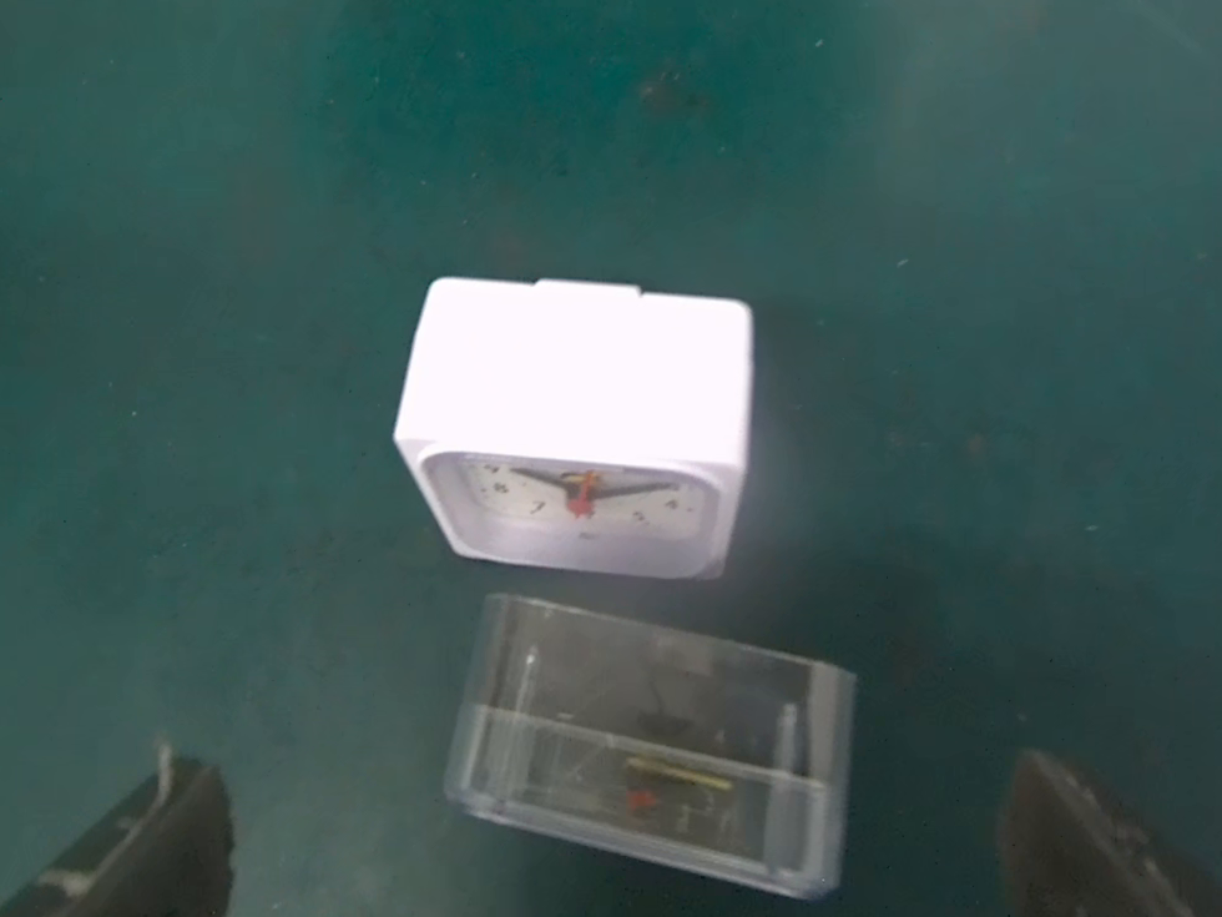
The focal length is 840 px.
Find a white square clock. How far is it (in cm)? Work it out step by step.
Pixel: (571, 432)
Endpoints: (400, 408), (746, 441)
Span in pixels = sqrt((746 - 400)^2 + (441 - 408)^2) = 348 px
Real span: about 6.0 cm
Depth = focal length * real span / span in pixels = 840 * 6.0 / 348 = 14.5 cm
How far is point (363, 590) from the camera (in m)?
0.193
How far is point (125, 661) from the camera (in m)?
0.188
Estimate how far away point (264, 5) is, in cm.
27.2
